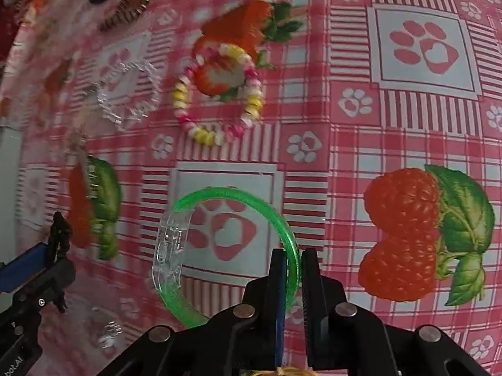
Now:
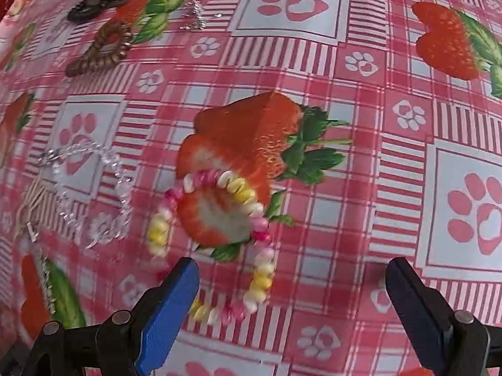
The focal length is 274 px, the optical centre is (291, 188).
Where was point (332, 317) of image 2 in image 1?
[311, 123]
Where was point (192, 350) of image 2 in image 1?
[206, 175]
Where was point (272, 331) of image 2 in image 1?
[266, 144]
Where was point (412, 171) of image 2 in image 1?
[357, 23]
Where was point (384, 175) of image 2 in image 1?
[335, 28]
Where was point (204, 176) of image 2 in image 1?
[210, 52]
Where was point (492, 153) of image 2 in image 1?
[426, 8]
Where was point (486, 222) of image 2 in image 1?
[431, 51]
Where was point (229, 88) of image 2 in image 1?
[223, 5]
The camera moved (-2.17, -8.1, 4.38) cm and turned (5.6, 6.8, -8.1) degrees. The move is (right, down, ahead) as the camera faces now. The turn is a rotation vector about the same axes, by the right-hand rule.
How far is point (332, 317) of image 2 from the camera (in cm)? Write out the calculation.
In image 1: (311, 123)
Lens distortion: too large to triangulate
Estimated depth ~ 11.5 cm
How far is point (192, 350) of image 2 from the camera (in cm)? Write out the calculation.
In image 1: (206, 175)
Lens distortion: too large to triangulate
Estimated depth ~ 11.3 cm
